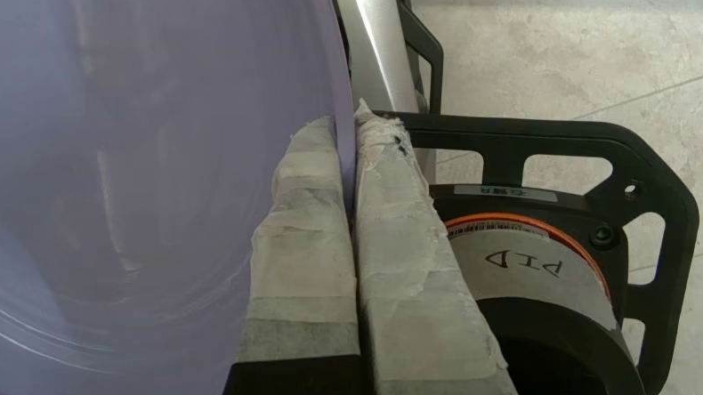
please estimate depth for pixel (593, 92)
Use cm. No need to be exact. Spell it out.
one hundred five centimetres
I want to know how far pixel (523, 103) is from the camera. Use cm. No need to be exact. Spell it out.
one hundred eight centimetres
How far away does pixel (577, 165) sit from the point where this was shot in cm? No need to be exact. Spell it out.
one hundred eight centimetres
